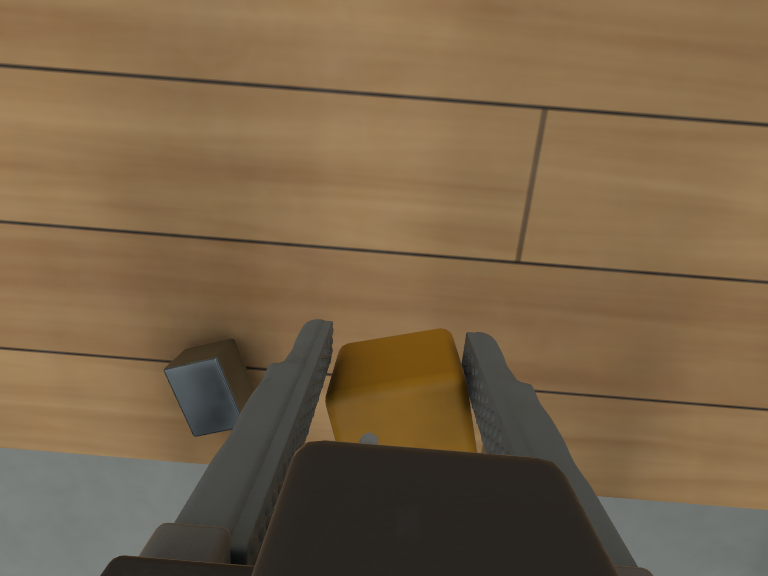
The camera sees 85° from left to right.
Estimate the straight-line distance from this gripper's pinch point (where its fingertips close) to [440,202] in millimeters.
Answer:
196

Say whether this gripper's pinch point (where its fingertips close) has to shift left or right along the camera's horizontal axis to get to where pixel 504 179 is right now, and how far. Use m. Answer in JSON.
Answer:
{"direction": "right", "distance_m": 0.090}

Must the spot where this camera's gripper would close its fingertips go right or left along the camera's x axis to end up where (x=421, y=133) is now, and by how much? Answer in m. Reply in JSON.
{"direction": "right", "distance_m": 0.023}

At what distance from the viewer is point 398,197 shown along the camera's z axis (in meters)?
0.336

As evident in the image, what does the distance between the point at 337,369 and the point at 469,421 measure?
5.2 centimetres

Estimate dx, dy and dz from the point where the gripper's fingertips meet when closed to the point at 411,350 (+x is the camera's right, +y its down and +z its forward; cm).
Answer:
(0.5, 0.1, -0.6)

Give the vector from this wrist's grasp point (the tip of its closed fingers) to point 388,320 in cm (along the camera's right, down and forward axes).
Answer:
(-0.2, 0.6, 20.2)

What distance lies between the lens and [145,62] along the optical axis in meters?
0.311

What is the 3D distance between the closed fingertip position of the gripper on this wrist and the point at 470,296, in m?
0.205

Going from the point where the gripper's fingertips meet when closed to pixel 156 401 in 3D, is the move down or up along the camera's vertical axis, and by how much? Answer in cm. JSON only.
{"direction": "down", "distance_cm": 8.6}

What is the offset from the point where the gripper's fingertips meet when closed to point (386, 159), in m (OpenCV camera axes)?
(-0.004, -0.124, 0.160)

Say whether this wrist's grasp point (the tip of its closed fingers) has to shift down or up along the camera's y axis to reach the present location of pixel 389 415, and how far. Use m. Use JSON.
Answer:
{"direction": "down", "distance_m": 0.021}

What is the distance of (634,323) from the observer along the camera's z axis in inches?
14.29

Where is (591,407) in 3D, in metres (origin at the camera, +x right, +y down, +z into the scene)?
(0.194, 0.112, 0.390)

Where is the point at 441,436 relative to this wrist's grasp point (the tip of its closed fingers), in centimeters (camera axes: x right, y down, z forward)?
(1.4, 2.9, -2.3)

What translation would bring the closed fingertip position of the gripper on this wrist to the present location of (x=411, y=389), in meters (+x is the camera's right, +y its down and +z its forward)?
(0.004, 0.011, -0.027)

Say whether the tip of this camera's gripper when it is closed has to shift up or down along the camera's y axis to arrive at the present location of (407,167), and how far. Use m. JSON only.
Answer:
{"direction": "up", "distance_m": 0.118}

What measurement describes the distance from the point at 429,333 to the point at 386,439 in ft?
0.156

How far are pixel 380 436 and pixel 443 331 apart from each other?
0.167 feet

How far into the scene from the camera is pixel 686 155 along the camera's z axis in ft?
1.049
